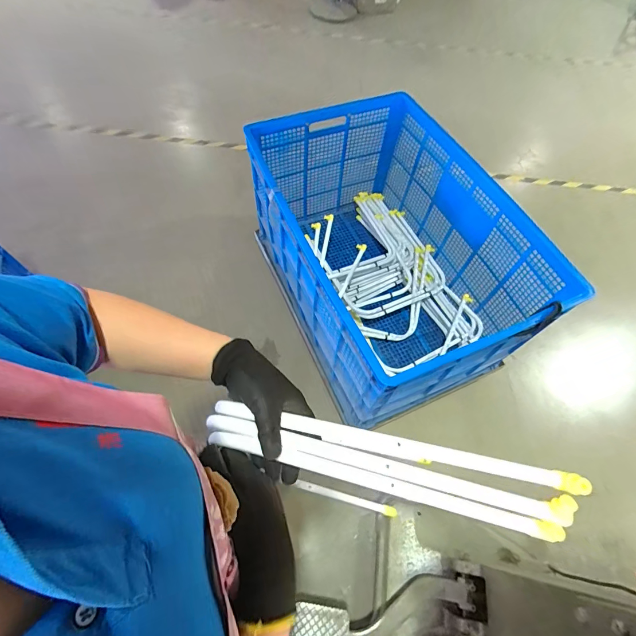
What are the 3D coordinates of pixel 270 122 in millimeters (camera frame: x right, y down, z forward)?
(-173, -713, 1299)

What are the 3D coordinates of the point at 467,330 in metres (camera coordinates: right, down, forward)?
(0.605, 0.050, 1.436)

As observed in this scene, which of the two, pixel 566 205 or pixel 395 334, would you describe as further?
pixel 566 205

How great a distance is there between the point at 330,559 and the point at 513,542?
24.68 inches

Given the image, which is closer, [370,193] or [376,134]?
[376,134]

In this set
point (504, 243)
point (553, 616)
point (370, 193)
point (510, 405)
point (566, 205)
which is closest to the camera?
point (553, 616)

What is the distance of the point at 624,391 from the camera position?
2006mm

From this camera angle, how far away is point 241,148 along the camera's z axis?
2312 mm

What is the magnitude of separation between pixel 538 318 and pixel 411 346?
61.4 centimetres

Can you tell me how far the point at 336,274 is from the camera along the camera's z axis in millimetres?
1463

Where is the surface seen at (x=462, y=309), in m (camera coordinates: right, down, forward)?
(0.589, -0.034, 1.446)

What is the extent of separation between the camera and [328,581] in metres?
1.228

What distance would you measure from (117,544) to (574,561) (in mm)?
1534

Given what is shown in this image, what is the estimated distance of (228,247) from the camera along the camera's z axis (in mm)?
1910

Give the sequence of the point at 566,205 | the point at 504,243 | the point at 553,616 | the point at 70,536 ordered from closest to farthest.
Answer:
the point at 70,536
the point at 553,616
the point at 504,243
the point at 566,205

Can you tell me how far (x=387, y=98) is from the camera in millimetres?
1407

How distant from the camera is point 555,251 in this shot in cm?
109.6

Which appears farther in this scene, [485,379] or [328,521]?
[485,379]

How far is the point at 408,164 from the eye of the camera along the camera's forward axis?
1.590m

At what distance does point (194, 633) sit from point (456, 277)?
1.519 metres

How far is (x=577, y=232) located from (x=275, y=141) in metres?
1.741

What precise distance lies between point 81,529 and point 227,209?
246.7 cm

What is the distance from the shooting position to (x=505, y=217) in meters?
1.195
